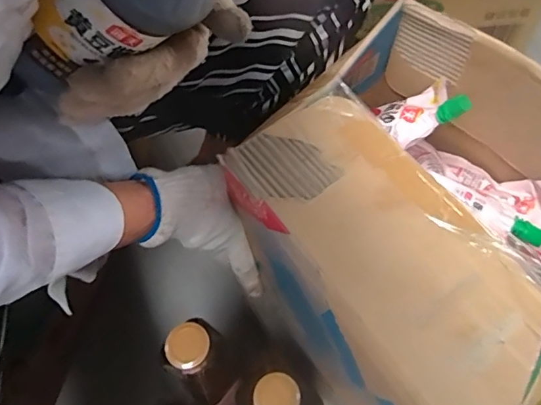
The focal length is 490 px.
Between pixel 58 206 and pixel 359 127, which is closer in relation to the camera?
pixel 58 206

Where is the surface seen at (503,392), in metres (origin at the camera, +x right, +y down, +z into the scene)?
(0.131, 0.106, 0.284)

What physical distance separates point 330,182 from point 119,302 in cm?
37.6

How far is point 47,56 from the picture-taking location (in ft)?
0.910

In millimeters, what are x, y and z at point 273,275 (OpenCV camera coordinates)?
(3, 61, 424)

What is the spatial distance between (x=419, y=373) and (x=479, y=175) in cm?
26.2

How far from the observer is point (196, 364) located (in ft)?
1.175

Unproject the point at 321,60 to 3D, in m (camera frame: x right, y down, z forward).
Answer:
(0.047, -0.132, 0.445)

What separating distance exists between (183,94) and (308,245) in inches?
10.30

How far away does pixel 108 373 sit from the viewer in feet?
1.926

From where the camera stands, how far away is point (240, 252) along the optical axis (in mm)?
447

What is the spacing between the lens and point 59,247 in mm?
314

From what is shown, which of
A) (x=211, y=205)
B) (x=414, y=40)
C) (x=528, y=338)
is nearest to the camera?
(x=528, y=338)

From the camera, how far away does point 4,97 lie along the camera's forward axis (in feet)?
0.985

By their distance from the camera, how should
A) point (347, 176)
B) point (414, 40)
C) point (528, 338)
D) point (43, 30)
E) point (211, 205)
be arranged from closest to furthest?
point (43, 30) < point (528, 338) < point (347, 176) < point (211, 205) < point (414, 40)

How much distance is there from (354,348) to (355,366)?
0.029m

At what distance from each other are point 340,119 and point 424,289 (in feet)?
0.466

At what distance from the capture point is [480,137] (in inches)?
18.87

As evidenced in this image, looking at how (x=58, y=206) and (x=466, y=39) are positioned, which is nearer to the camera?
(x=58, y=206)

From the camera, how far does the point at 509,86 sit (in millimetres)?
408

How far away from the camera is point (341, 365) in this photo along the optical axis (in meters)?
0.385

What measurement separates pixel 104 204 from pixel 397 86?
324 mm

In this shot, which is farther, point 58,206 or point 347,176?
point 347,176
